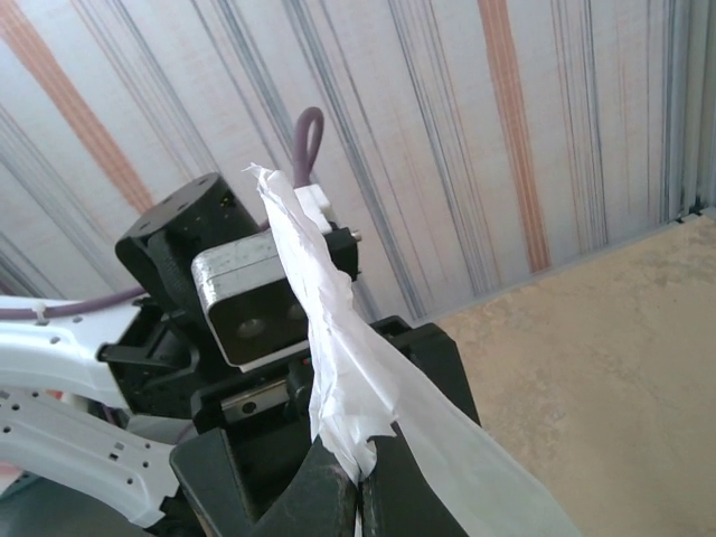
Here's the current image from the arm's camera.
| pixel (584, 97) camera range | 61.3 cm |
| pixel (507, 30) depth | 55.6 cm |
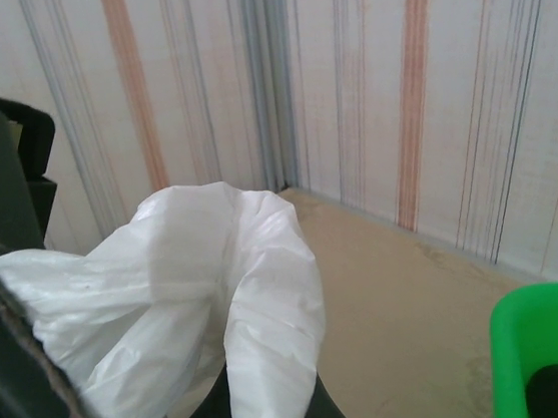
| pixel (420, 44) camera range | 51.0 cm |
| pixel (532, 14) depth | 40.7 cm |
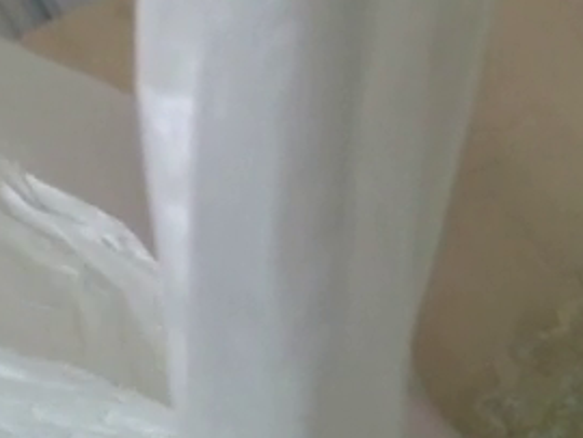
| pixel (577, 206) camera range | 43.8 cm |
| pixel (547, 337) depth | 39.5 cm |
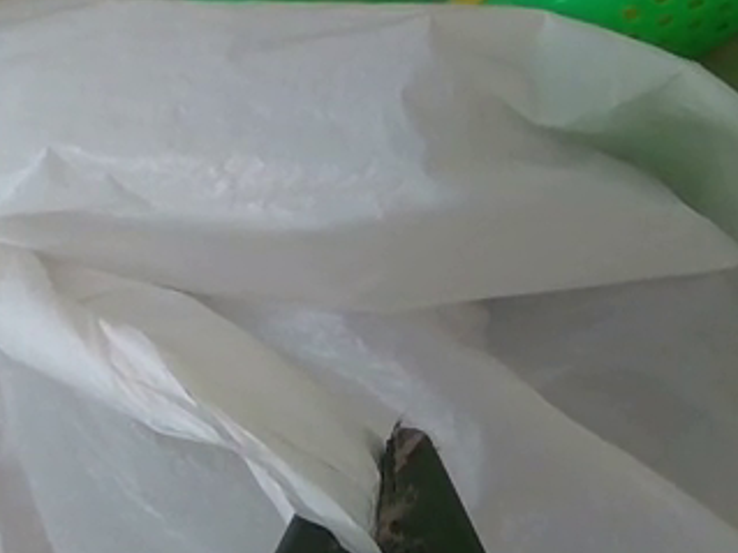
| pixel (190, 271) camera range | 12.8 cm |
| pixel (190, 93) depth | 13.6 cm |
